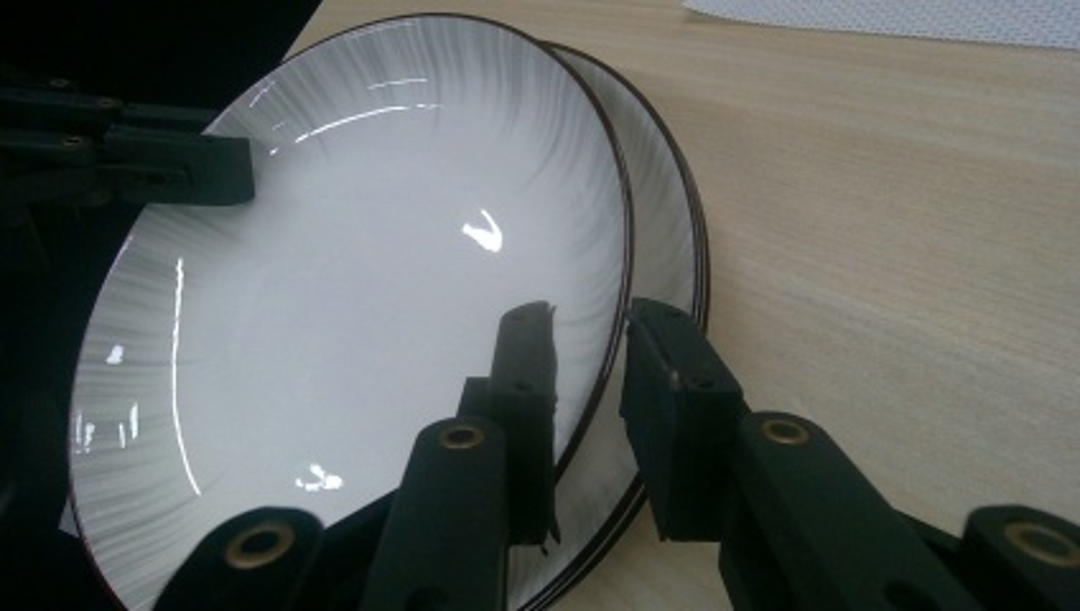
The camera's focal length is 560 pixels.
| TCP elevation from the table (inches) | 2.0 |
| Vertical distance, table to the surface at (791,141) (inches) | 0.0 |
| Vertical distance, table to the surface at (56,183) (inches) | 3.7 |
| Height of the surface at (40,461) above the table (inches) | 1.3 |
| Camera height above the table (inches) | 5.8 |
